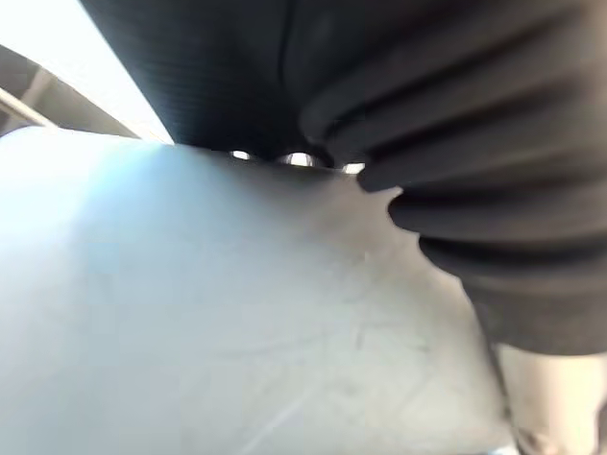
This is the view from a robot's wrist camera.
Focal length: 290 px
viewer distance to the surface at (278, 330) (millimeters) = 60
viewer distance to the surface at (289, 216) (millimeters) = 73
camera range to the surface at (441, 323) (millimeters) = 61
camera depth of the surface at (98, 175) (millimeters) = 75
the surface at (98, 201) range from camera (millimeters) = 71
